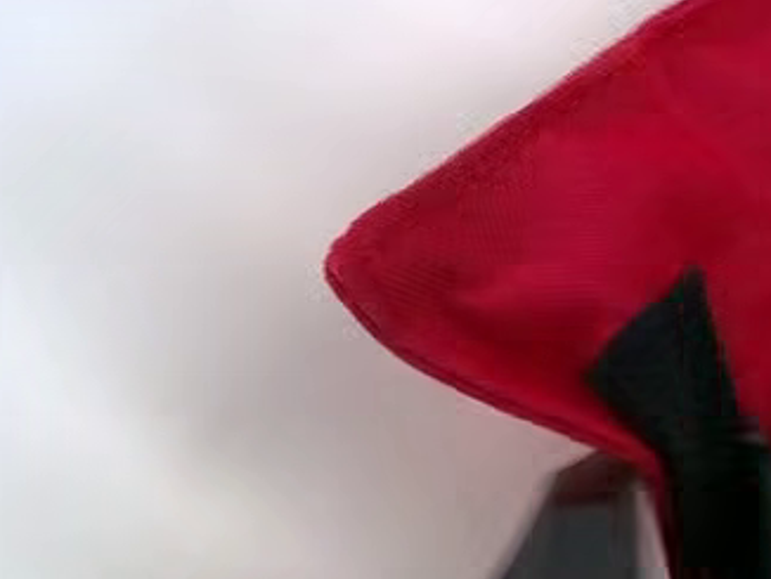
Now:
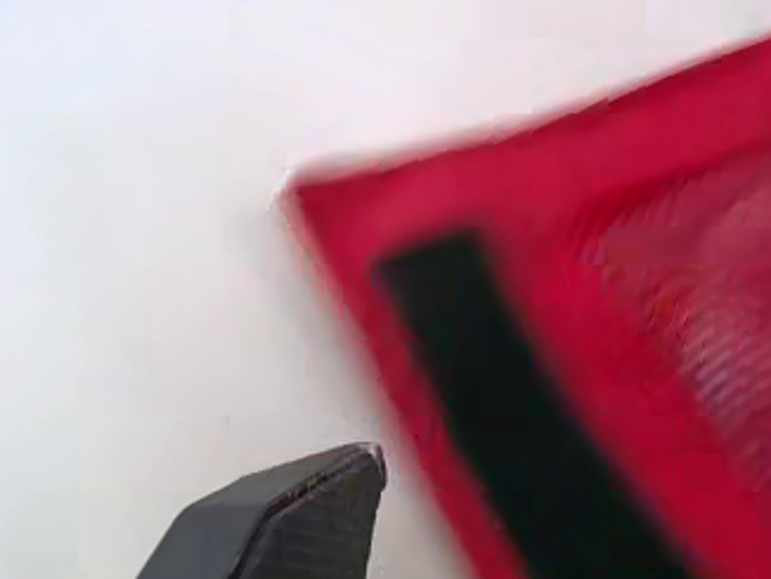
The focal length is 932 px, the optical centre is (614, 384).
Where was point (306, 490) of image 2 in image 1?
on the gripper
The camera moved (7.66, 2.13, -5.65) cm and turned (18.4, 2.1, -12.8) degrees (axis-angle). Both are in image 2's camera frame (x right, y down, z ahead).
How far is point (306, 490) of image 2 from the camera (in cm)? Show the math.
In image 1: it moves with the camera, so can't triangulate
Depth ≈ 8.3 cm
